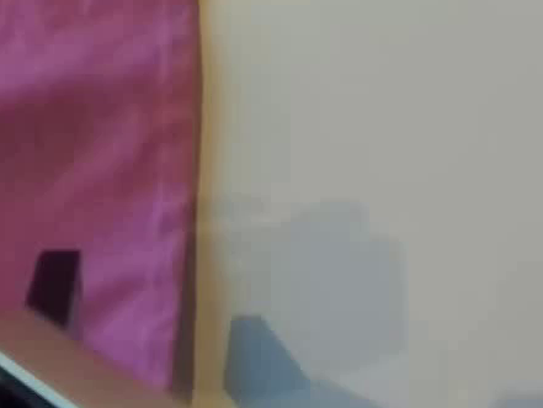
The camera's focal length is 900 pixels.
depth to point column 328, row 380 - 0.226 metres
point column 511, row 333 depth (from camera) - 0.219 metres
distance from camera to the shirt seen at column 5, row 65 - 0.220 metres
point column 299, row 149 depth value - 0.219 metres
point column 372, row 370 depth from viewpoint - 0.224 metres
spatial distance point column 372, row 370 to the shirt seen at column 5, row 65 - 0.117 metres
